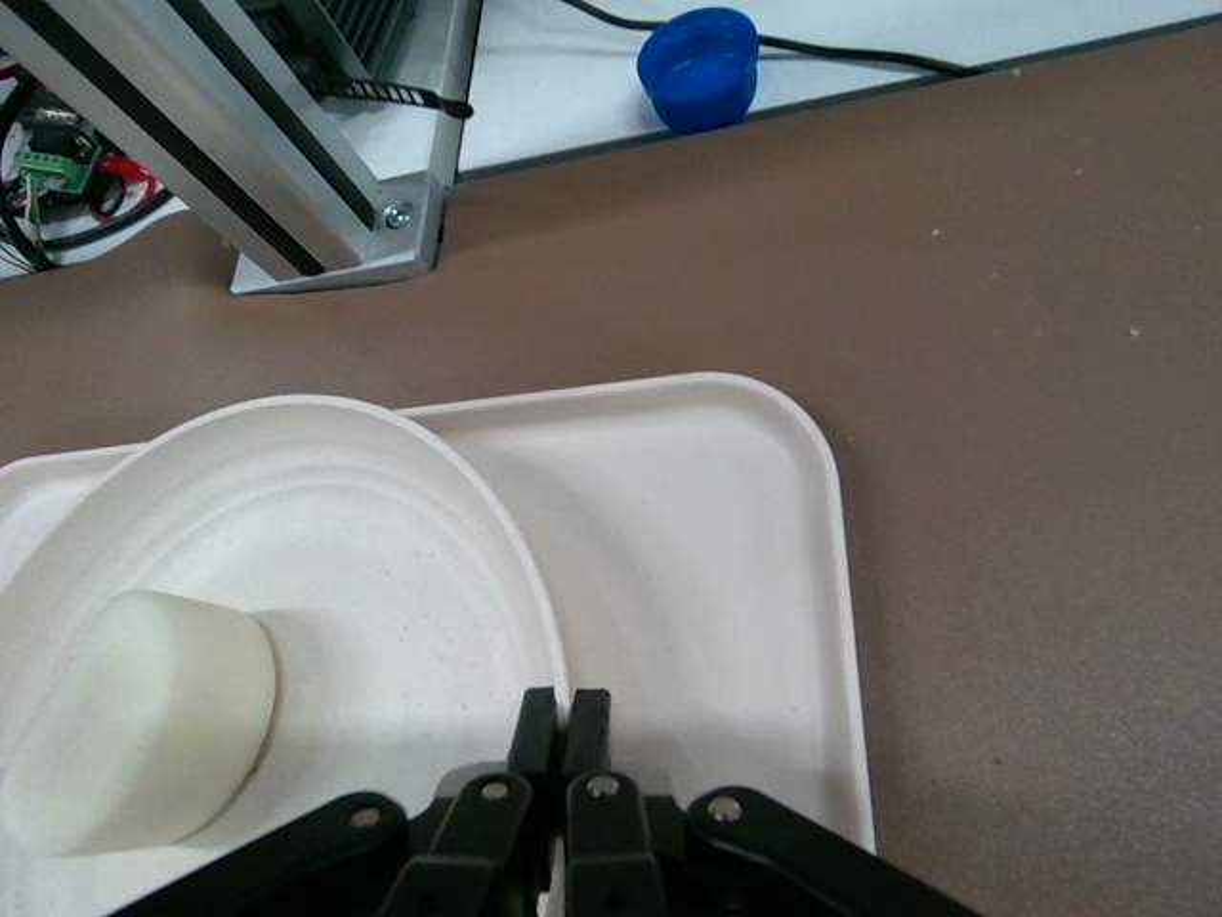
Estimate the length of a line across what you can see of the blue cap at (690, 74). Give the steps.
Real size: about 4.0 cm
Edges: (645, 90), (759, 52)
Size in the image = sqrt((759 - 645)^2 + (90 - 52)^2) = 120 px
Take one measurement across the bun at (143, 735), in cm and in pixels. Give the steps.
Real size: about 5.0 cm
Edges: (57, 684), (238, 792)
Size in the image = sqrt((238 - 57)^2 + (792 - 684)^2) = 211 px
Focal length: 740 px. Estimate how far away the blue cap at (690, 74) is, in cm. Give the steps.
Distance = focal length * real size / size in the image = 740 * 4.0 / 120 = 24.7 cm
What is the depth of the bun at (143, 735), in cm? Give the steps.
Distance = focal length * real size / size in the image = 740 * 5.0 / 211 = 17.5 cm
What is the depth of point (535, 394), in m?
0.214
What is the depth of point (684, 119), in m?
0.257
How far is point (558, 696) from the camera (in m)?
0.151
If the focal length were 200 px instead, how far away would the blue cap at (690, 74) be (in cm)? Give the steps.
Distance = focal length * real size / size in the image = 200 * 4.0 / 120 = 6.7 cm
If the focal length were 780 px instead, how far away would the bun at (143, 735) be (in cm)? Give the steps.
Distance = focal length * real size / size in the image = 780 * 5.0 / 211 = 18.5 cm
